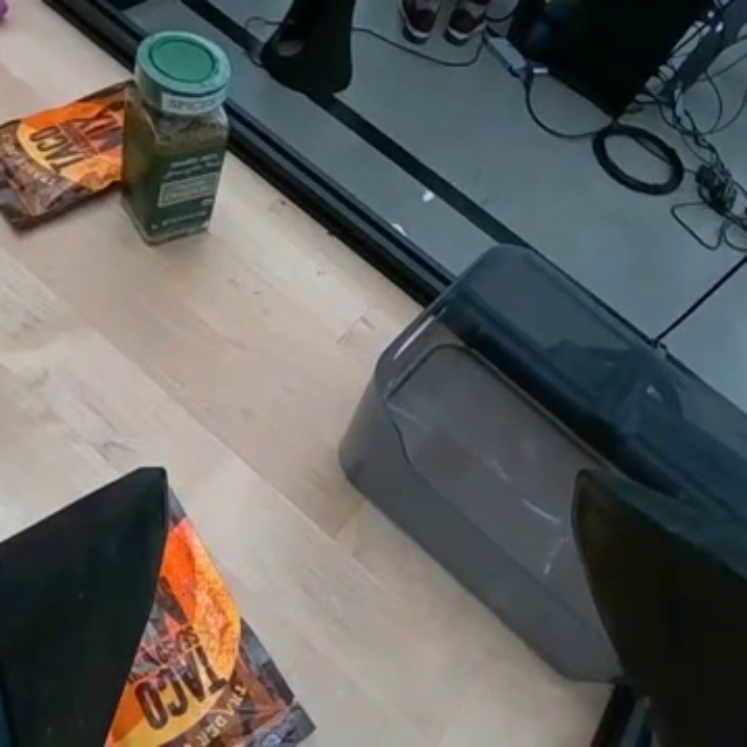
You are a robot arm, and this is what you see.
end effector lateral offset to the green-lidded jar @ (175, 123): left by 0.074 meters
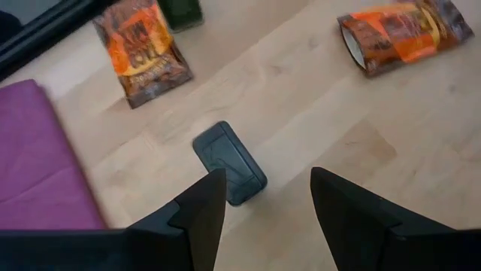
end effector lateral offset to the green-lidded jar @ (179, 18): left by 0.081 meters
